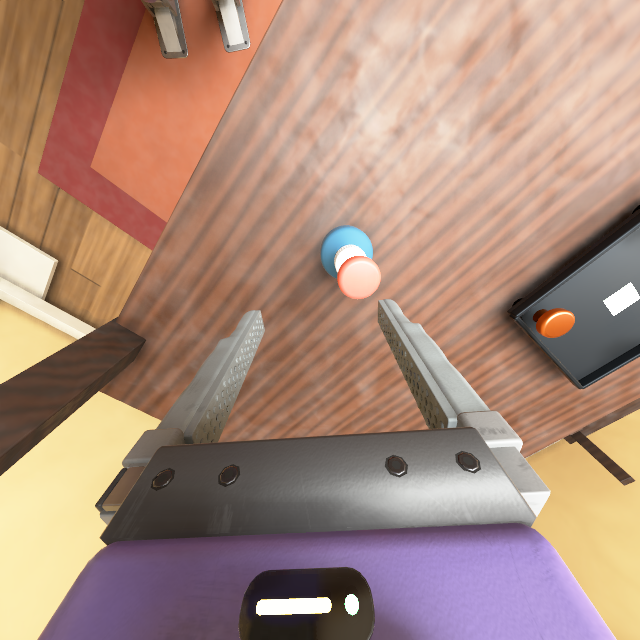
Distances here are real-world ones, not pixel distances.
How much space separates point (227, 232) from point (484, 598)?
0.314 meters

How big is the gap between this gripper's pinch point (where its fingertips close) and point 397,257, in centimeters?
17.5

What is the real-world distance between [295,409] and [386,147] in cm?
38.3

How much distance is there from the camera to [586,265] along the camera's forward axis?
0.876ft

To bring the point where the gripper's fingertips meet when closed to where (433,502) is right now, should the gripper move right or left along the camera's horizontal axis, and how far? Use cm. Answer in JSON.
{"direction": "right", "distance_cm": 2.2}

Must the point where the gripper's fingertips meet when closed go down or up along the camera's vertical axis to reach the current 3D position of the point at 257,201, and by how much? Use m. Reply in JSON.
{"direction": "up", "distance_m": 0.129}

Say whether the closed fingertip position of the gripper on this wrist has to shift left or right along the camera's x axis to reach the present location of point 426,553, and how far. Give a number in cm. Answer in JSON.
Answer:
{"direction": "right", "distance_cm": 1.7}

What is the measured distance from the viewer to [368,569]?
0.037 m

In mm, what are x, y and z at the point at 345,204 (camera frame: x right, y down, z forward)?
(29, -129, 268)

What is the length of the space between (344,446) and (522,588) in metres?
0.033

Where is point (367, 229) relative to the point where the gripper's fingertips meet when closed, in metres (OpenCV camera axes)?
(0.056, -0.103, 0.112)

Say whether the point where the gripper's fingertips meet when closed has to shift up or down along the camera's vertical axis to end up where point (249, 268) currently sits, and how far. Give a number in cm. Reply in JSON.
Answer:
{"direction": "up", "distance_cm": 6.2}

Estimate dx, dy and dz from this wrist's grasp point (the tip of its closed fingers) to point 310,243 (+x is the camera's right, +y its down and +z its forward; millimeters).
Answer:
(-11, -89, 119)

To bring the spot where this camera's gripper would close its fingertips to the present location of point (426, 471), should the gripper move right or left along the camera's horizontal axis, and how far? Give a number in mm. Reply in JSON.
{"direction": "right", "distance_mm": 23}

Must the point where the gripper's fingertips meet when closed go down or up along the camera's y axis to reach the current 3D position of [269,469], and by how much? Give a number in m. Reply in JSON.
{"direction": "down", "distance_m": 0.036}

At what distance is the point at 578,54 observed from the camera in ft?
0.706

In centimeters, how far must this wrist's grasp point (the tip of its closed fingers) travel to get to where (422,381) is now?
9.0

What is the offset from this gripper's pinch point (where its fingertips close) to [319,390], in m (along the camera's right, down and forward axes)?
(-0.001, 0.117, 0.221)

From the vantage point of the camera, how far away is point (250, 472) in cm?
5.4

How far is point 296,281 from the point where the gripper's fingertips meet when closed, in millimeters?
150
